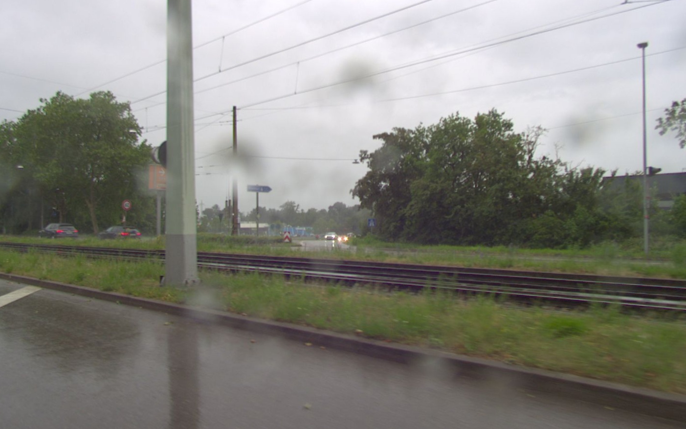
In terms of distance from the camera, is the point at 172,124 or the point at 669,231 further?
the point at 669,231

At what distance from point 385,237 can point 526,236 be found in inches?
693

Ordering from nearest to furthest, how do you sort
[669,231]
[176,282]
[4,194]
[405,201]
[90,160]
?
1. [176,282]
2. [669,231]
3. [405,201]
4. [90,160]
5. [4,194]

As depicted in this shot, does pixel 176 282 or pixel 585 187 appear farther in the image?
pixel 585 187

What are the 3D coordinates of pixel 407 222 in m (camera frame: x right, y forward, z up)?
(6.32, 48.23, -0.75)

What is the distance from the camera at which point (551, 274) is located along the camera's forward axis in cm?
1248

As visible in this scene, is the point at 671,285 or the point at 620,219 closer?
the point at 671,285

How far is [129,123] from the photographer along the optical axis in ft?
217

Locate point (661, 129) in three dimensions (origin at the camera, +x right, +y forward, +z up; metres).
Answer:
(17.25, 27.18, 4.46)

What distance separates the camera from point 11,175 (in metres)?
64.9

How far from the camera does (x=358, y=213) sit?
174 feet

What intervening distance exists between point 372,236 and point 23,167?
4736 cm

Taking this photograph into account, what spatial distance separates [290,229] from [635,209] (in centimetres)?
2525

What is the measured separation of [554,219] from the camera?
114 ft

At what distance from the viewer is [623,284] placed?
1126cm

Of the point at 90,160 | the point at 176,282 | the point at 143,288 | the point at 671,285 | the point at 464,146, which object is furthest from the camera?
the point at 90,160

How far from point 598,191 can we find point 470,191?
918 centimetres

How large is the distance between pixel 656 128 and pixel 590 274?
63.1 feet

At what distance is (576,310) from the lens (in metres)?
8.41

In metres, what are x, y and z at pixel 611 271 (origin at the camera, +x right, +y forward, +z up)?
(6.49, 12.12, -1.34)

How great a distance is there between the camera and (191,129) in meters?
9.13

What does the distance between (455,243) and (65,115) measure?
50977mm

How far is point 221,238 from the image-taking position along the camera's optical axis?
163 feet
